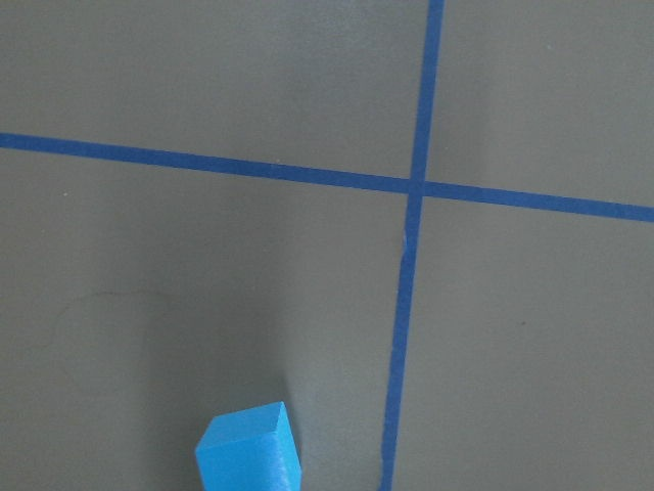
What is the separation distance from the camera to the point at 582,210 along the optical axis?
1.054ft

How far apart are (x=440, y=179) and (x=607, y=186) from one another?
0.377 ft

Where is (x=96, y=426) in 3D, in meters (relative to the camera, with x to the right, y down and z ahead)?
(-0.157, 0.124, 0.320)

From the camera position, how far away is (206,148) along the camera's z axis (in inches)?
12.45

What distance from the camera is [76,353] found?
318 millimetres

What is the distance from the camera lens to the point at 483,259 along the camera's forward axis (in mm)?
322

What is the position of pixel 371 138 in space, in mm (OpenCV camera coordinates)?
(30, -71, 318)

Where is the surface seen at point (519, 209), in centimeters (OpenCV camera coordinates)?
(13.1, -2.4, 32.1)

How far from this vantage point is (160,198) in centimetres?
31.6

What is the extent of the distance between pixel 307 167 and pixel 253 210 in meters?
0.05

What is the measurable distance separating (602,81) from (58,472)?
0.46 meters

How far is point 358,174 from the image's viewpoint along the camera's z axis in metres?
0.32

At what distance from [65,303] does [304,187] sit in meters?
0.18

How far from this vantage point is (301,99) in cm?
31.7

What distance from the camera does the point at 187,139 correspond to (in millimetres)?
316

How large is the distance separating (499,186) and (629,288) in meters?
0.12

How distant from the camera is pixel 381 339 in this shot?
32.2 cm

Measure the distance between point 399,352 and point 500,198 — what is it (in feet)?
0.41
